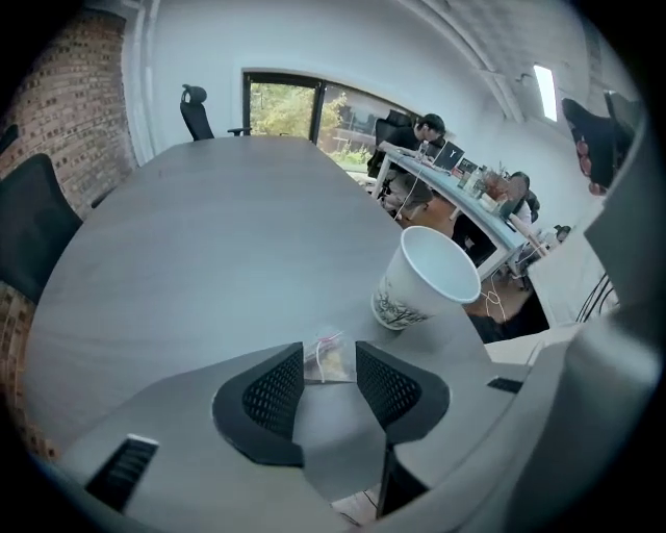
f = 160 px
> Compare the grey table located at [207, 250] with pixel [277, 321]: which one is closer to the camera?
pixel [277, 321]
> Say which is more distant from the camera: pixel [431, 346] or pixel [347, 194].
pixel [347, 194]
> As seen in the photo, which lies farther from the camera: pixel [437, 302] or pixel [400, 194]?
pixel [400, 194]
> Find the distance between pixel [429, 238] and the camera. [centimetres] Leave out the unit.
13.7
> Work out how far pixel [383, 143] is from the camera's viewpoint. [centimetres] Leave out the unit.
119.5
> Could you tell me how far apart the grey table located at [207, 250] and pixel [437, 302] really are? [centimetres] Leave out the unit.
24.1
